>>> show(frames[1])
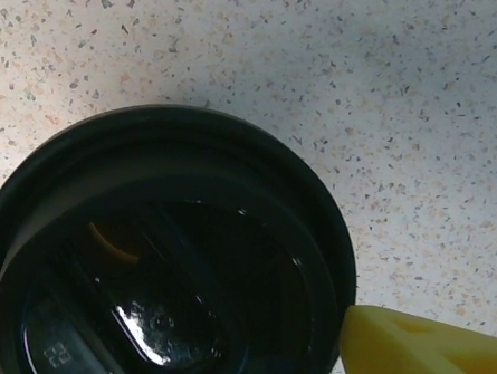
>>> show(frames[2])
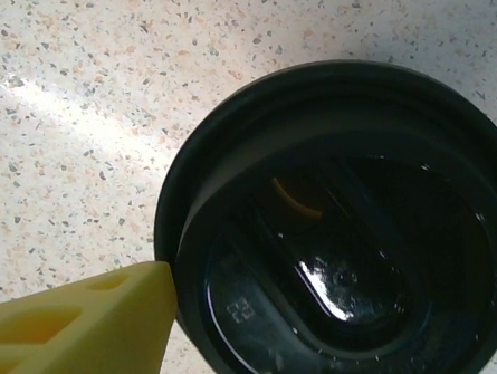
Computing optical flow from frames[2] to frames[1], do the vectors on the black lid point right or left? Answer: left
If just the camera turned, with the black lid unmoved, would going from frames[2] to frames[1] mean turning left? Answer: no
